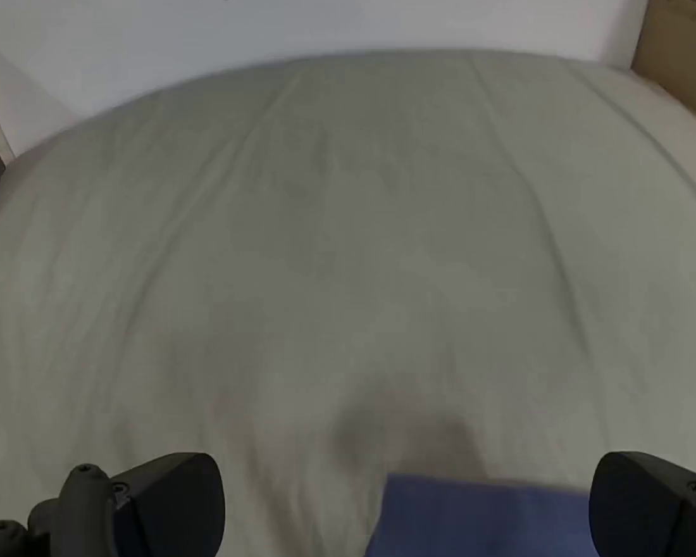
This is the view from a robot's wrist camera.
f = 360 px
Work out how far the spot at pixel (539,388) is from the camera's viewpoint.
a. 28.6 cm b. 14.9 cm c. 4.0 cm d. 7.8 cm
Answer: b
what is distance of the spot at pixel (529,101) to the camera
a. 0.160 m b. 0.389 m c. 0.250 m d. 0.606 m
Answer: b
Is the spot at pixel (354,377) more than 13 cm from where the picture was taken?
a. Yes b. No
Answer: a
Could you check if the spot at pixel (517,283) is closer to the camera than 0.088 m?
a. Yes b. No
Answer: b
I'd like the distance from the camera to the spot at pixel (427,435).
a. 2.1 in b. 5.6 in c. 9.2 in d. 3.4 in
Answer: b
